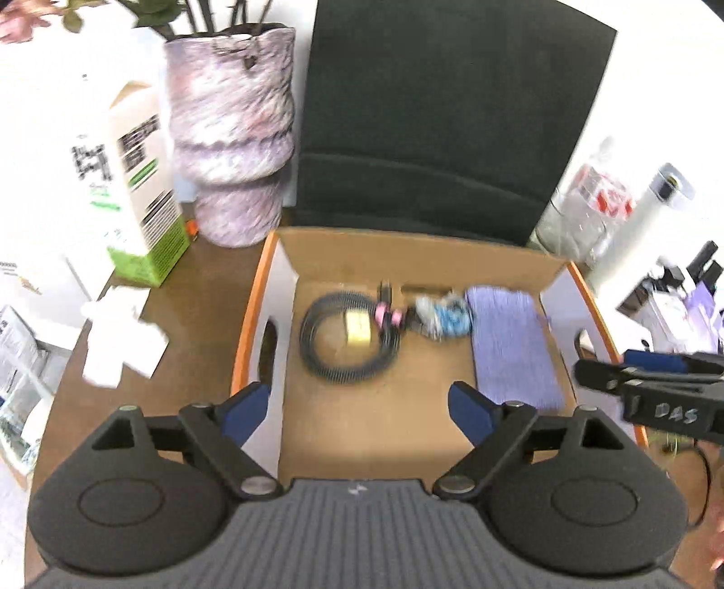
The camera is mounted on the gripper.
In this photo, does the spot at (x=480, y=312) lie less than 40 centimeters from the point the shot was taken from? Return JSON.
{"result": true}
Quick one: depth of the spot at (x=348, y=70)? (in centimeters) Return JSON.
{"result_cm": 22.3}
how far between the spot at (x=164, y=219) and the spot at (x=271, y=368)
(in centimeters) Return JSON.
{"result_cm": 19.5}
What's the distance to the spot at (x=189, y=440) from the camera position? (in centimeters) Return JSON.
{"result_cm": 7.5}
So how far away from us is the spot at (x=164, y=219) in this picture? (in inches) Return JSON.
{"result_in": 11.7}
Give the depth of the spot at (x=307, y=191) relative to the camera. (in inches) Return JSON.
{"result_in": 12.3}
